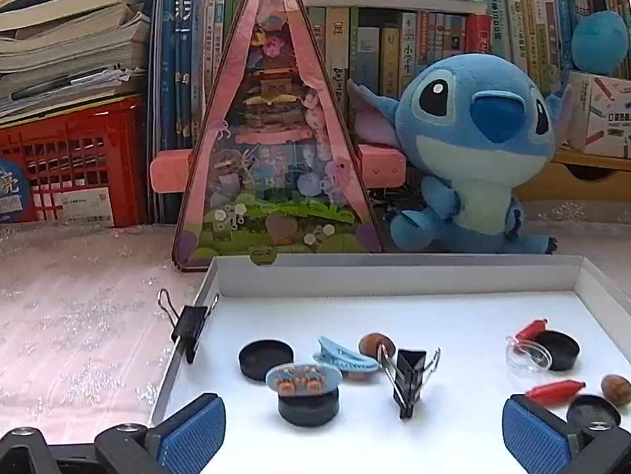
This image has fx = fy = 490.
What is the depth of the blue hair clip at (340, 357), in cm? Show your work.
True size ≈ 3.3 cm
Edge pixels: (320, 349), (371, 371)
Apparent size = √((371 − 320)² + (371 − 349)²) = 56 px
Distance from the camera = focal length × true size ÷ apparent size = 490 × 3.3 ÷ 56 = 28.9 cm
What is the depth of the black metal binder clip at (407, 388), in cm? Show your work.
True size ≈ 3.8 cm
Edge pixels: (407, 419), (409, 350)
Apparent size = √((409 − 407)² + (419 − 350)²) = 69 px
Distance from the camera = focal length × true size ÷ apparent size = 490 × 3.8 ÷ 69 = 27.0 cm
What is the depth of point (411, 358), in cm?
25.3
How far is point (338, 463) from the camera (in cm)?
22.9
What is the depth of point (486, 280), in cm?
37.8
